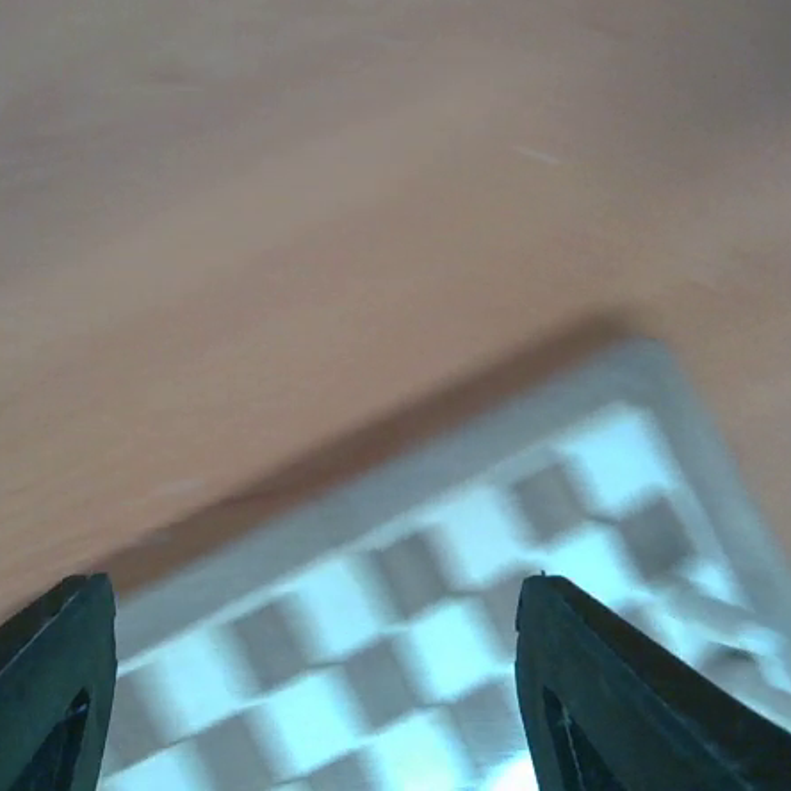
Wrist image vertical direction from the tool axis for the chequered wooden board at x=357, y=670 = down
